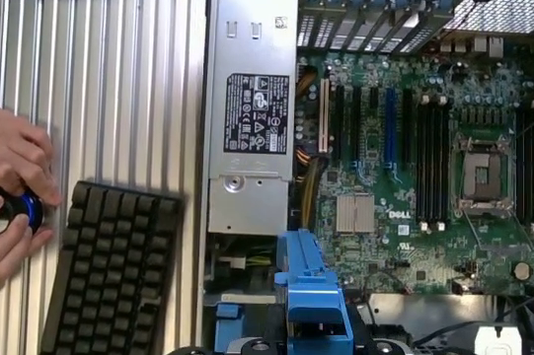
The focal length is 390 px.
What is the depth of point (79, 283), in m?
0.432
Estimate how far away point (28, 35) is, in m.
0.480
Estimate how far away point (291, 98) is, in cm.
31.7
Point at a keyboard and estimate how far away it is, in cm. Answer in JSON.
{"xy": [105, 290], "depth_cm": 43.2}
